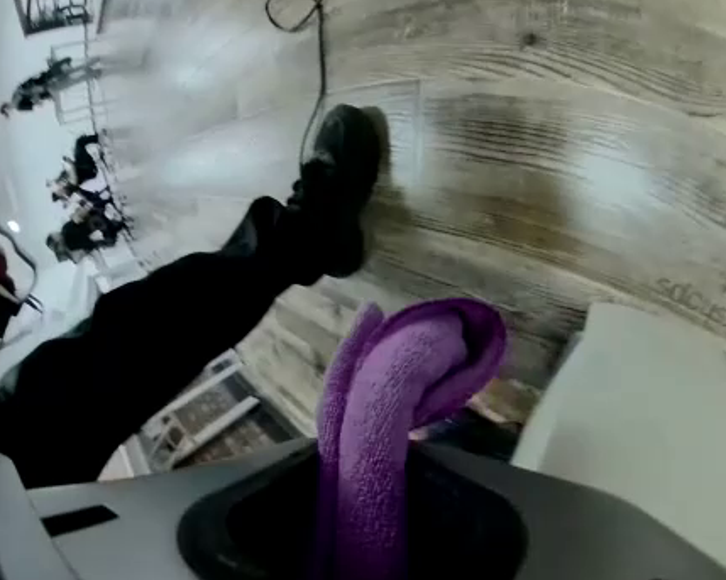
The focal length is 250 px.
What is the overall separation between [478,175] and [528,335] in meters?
0.220

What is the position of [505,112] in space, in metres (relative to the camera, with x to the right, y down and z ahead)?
(0.156, -0.198, 0.235)

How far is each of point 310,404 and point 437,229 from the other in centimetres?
84.7

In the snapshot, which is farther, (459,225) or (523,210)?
(459,225)

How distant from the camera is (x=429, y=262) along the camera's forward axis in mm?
378

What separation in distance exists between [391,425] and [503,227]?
11.47 inches

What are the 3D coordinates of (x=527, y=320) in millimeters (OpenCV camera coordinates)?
(219, 37, 308)

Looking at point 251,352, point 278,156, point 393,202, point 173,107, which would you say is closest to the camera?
point 393,202

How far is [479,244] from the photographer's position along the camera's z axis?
12.49 inches

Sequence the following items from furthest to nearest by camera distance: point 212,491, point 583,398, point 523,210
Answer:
point 523,210 → point 583,398 → point 212,491

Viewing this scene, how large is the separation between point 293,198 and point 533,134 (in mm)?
308

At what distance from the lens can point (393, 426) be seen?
8.0 cm

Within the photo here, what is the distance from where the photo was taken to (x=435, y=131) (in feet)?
0.967

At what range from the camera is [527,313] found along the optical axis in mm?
305

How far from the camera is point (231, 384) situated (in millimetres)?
1694

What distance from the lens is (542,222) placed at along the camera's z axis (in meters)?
0.257

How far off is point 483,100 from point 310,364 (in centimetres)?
75.1

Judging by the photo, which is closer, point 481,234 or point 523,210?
point 523,210

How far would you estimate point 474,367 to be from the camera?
9.2cm

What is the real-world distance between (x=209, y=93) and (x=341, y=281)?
0.667 meters

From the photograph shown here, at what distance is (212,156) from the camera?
0.681m

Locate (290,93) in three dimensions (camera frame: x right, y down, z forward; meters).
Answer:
(-0.131, -0.367, 0.408)
